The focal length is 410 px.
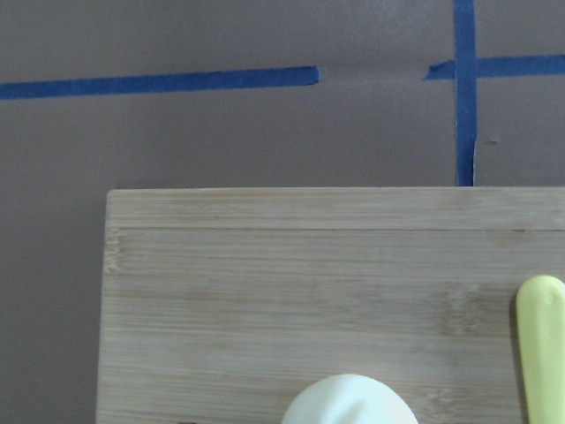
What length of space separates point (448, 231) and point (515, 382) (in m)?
0.068

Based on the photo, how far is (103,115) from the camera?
22.5 cm

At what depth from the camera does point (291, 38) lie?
21.4 cm

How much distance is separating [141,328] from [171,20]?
163 mm

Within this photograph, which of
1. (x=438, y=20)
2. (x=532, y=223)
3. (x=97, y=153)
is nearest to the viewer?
(x=532, y=223)

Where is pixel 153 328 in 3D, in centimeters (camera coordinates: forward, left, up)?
(19.5, 6.2, -5.6)

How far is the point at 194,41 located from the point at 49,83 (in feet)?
0.287

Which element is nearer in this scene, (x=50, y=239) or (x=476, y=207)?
(x=476, y=207)

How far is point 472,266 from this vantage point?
0.581 feet

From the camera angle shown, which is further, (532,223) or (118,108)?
(118,108)

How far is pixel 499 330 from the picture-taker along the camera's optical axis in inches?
6.82

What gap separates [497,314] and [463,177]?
64mm

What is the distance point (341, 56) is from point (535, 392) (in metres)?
0.175

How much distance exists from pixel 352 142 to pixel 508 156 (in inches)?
2.92

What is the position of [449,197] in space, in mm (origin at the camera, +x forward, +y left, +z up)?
(182, -74, 6)

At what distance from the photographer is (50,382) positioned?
0.718ft

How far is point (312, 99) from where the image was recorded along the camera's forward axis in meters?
0.210

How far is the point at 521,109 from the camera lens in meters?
0.196

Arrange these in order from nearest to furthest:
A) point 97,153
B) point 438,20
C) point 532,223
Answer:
1. point 532,223
2. point 438,20
3. point 97,153

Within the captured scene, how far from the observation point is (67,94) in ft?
0.753

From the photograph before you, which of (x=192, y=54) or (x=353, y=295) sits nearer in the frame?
(x=353, y=295)

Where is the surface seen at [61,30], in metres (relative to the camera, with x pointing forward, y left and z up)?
(0.232, 0.127, 0.103)

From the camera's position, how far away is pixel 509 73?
19.8cm
